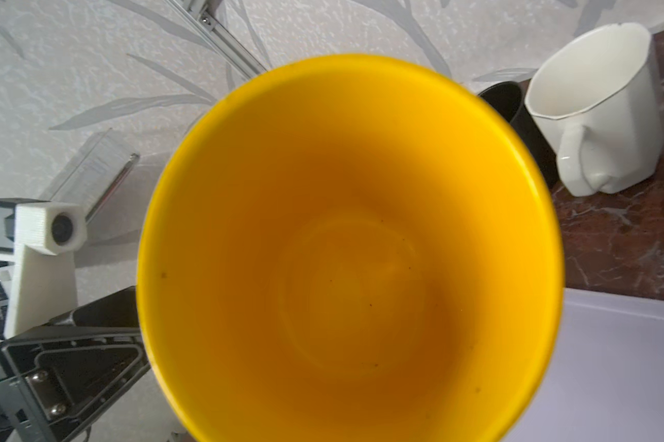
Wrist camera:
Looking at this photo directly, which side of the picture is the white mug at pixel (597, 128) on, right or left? Right
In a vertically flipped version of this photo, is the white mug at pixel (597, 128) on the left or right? Right
